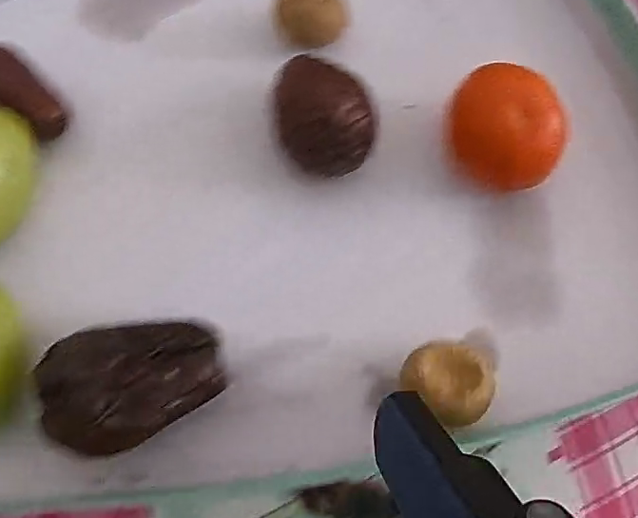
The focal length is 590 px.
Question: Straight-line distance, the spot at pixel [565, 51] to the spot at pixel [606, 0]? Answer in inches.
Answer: Around 1.1 in.

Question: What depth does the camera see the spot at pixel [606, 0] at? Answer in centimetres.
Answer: Maybe 18.4 cm.

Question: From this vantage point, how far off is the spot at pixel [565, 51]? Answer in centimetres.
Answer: Maybe 20.2 cm.

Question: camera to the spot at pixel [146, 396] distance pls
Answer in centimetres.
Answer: The spot at pixel [146, 396] sits about 14.3 cm away.

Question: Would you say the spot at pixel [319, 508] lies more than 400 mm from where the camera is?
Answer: No

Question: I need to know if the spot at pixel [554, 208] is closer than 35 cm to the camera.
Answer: Yes

